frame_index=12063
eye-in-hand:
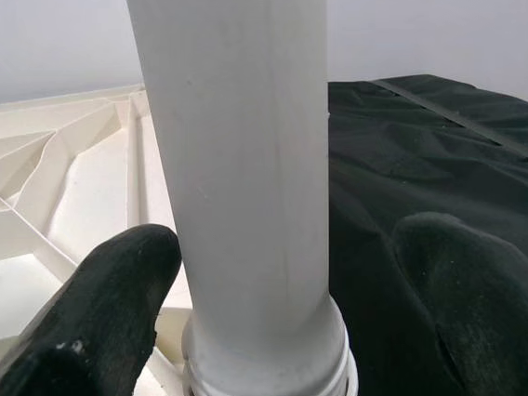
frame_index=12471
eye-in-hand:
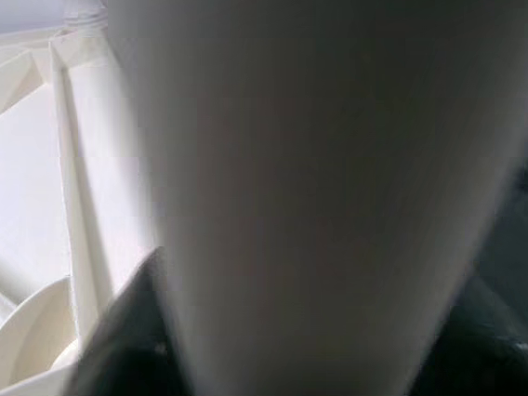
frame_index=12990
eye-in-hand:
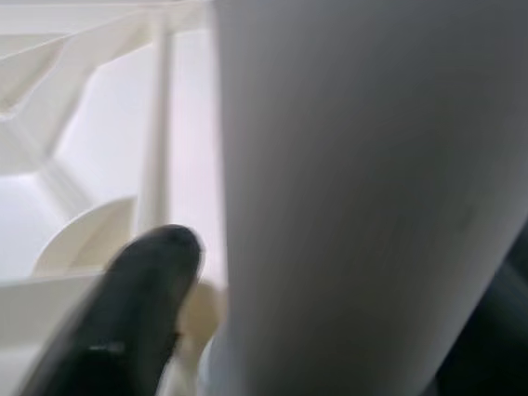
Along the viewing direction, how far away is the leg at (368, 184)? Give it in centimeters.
Roughly 4.4 cm.
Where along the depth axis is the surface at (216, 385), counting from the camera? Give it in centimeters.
Roughly 7.5 cm.
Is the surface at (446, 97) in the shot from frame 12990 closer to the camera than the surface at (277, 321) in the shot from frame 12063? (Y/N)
Y.
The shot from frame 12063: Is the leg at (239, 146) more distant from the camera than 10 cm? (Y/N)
N.
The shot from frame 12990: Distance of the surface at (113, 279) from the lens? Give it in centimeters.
Roughly 6.8 cm.
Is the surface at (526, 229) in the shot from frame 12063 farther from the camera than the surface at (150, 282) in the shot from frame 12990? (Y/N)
Y.
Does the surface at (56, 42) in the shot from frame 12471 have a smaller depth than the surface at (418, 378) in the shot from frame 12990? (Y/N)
N.
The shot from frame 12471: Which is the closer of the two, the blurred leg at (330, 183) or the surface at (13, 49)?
The blurred leg at (330, 183).
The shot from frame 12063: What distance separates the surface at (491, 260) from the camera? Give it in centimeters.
Roughly 7.1 cm.
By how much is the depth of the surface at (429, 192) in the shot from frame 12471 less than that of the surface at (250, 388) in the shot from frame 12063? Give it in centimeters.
2.8 cm.
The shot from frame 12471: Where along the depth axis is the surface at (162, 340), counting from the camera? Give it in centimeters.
Roughly 6.1 cm.
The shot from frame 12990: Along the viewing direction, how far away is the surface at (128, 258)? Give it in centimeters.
Roughly 7.1 cm.
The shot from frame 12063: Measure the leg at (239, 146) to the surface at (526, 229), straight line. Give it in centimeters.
Roughly 18.4 cm.
